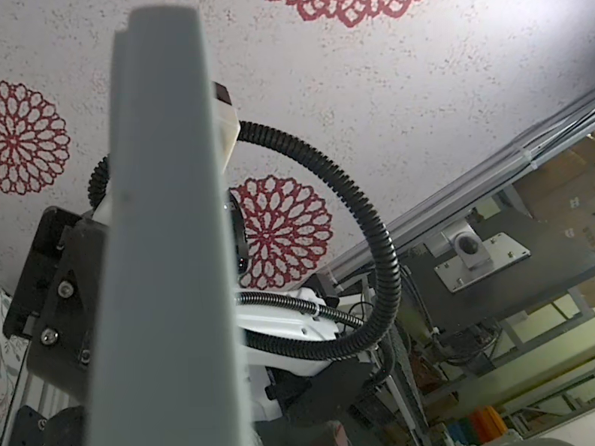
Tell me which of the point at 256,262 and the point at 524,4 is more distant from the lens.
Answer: The point at 256,262.
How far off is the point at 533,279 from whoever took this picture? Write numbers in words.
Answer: Seventy-nine centimetres.
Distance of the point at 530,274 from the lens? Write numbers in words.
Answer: Eighty centimetres.
